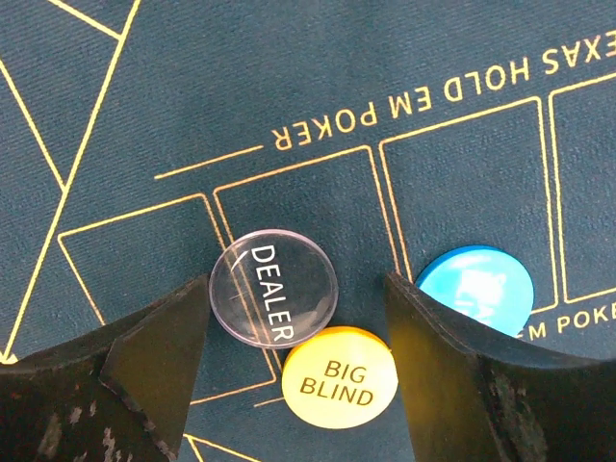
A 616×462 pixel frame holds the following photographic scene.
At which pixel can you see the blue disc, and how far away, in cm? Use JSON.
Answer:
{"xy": [476, 289], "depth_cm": 15.1}

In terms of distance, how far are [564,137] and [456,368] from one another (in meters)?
0.111

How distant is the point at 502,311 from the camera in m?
0.153

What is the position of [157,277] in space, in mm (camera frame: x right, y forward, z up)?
(-61, 149, -17)

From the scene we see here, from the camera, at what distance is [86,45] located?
4.82 inches

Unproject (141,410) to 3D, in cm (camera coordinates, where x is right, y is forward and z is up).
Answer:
(-4.1, 8.9, -4.2)

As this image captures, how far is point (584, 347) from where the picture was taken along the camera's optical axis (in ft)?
0.553

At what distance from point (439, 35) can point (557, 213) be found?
0.083 m

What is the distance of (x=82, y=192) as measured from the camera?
0.138m

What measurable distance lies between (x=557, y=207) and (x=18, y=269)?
21.3 centimetres

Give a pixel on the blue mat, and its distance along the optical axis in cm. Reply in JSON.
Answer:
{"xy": [289, 77], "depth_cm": 12.8}

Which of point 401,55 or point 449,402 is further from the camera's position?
point 401,55

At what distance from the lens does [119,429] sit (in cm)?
7.9

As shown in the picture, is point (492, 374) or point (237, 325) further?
point (237, 325)

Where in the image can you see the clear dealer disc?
(274, 287)

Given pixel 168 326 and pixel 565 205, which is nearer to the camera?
pixel 168 326

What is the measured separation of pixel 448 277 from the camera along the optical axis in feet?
0.489

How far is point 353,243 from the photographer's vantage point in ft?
0.486

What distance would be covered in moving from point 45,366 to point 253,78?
0.102 metres

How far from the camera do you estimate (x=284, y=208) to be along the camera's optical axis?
143 millimetres

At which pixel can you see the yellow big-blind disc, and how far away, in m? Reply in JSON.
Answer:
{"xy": [339, 377], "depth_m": 0.162}
